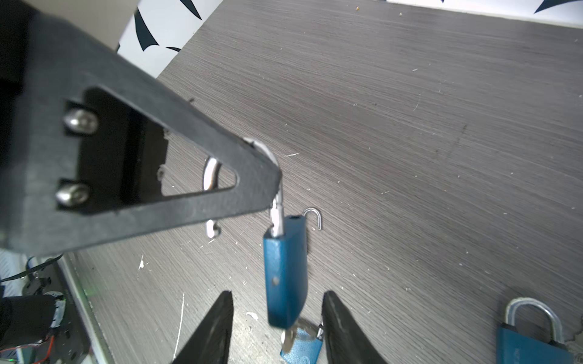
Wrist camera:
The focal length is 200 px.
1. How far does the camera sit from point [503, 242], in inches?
8.3 inches
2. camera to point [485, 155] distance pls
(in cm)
24.6 centimeters
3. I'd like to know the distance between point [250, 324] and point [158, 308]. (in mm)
145 millimeters
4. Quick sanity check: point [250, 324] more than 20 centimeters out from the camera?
yes
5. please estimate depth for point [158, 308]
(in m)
0.296 meters
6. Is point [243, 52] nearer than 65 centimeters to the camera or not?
yes
